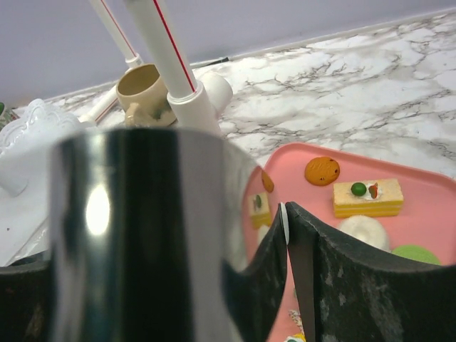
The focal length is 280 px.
Q1. Direction in the image for moving the pink tray at x=425, y=224 to the cookie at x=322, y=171? Answer up or down.
A1. up

Q2. camera frame: the location of the cookie at x=322, y=171 relative to the white donut at x=365, y=228, as left/right, up/down, forward/back distances? Use millimetres. Count right and down and forward as positive.
A2. -18, -57, 75

Q3. Is the cookie narrow enough to fit in a gripper that opens to 19 millimeters? True or false?
A3. false

Q4. Horizontally in the photo, is the path from the pink tray at x=425, y=224 to the cookie to the right or to the left?
A4. left

Q5. Which 3D move takes the pink tray at x=425, y=224 to the yellow cake slice at x=387, y=203, stated as camera left/right, up/down and forward/back distances? Use millimetres. Use signs: + is right and down and forward.
A5. -43, -22, -6

